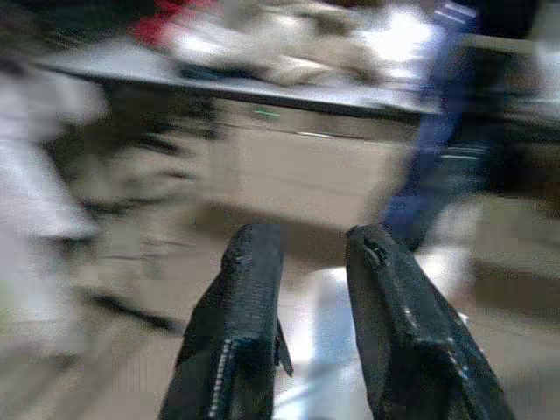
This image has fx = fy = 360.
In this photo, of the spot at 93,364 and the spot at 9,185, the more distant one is the spot at 93,364.
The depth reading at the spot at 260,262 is 0.07 m.
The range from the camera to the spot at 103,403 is 0.85 m.
